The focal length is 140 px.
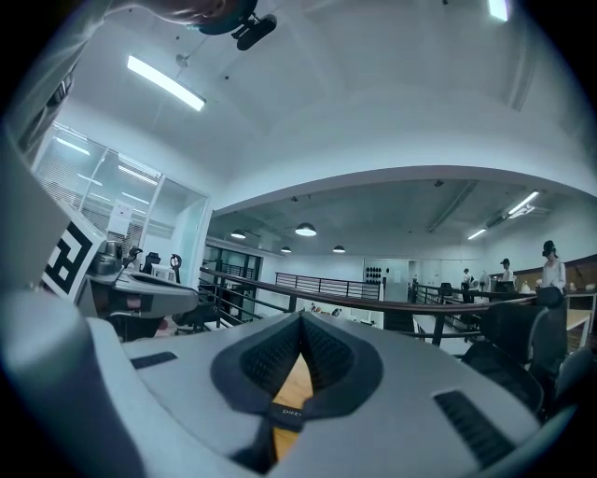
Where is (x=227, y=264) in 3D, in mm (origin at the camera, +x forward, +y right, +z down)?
(5239, -2981, 888)

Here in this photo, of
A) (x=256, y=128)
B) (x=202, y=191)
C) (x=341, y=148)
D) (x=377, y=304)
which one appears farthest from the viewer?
(x=202, y=191)

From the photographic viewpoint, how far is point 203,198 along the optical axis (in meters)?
2.287

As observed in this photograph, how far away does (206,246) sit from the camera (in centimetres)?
463.5

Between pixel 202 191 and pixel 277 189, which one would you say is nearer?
pixel 277 189

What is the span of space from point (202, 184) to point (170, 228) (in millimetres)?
1950

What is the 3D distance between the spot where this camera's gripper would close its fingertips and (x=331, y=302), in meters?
1.114

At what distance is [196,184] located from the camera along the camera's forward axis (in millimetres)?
2057

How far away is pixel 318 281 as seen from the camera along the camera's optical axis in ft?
19.595

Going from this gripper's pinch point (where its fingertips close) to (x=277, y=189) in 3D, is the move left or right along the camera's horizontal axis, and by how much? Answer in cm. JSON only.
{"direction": "left", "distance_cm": 28.9}

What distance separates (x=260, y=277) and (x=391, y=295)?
220.35 inches

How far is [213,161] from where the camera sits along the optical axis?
2.216m

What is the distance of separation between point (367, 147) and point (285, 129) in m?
1.506

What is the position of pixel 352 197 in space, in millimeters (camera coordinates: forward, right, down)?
(3399, 1303, -1158)

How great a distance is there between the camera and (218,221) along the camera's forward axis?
14.231 ft

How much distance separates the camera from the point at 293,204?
404.7 cm

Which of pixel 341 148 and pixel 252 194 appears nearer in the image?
pixel 341 148

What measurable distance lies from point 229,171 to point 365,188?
3001mm

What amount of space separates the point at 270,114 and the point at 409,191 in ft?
11.108

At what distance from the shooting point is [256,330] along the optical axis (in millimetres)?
68

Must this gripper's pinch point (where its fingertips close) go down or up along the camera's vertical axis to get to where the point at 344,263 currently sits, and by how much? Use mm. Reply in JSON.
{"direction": "down", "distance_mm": 825}

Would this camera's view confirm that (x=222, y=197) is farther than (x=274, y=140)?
Yes

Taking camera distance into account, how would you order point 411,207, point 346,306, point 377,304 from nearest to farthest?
point 377,304, point 346,306, point 411,207

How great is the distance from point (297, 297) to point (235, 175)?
7.938ft

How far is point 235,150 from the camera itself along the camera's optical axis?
7.843 ft

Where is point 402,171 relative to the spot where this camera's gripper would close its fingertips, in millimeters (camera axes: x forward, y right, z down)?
(937, 933, -706)

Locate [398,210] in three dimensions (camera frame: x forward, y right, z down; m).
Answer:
(3.530, 2.805, -0.925)
